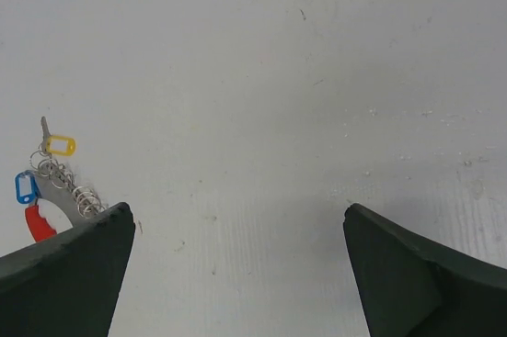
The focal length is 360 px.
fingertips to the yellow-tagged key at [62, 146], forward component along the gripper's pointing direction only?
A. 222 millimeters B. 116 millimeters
A. 222 millimeters
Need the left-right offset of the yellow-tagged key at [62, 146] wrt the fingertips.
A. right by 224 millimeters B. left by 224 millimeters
B. left by 224 millimeters
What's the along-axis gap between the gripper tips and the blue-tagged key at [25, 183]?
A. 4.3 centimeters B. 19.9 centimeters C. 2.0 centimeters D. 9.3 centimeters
B. 19.9 centimeters
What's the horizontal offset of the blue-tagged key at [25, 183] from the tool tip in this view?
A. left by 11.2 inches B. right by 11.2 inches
A. left by 11.2 inches
